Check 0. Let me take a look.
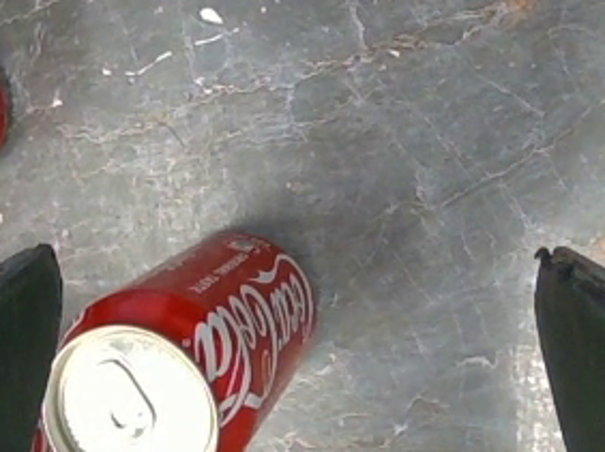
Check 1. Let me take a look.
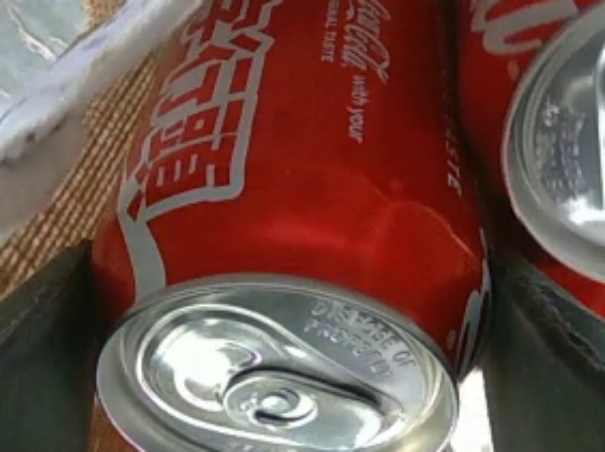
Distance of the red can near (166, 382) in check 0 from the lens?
About 23.7 centimeters.

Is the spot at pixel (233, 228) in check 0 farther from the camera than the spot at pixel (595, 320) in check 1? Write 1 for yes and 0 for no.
1

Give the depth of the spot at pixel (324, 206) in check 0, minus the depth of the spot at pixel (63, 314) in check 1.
21.8 centimeters.

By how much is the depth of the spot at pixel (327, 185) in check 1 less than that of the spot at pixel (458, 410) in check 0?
22.5 centimeters.

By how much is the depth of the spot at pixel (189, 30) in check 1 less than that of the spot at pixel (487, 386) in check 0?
19.0 centimeters.

